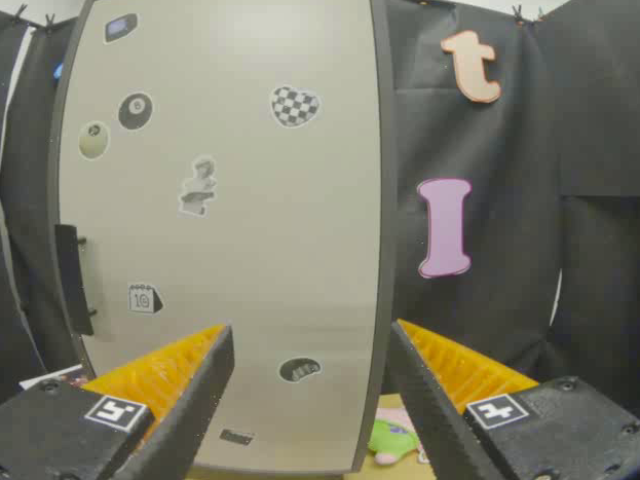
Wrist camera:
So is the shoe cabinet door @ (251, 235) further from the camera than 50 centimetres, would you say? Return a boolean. false
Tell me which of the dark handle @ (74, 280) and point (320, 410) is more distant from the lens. point (320, 410)
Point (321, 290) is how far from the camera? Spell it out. thirty-one centimetres
